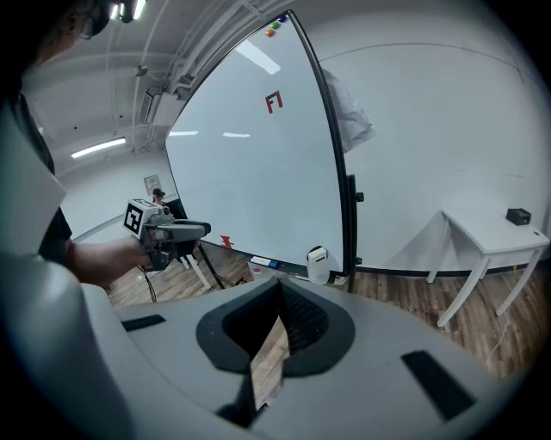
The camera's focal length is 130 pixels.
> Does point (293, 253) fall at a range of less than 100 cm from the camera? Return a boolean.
True
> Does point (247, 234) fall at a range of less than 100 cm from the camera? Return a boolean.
True
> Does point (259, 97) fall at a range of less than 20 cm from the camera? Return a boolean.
False
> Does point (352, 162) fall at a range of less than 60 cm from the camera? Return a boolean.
False
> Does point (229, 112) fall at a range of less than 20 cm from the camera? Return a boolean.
False
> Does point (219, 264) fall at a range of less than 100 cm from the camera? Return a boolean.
False
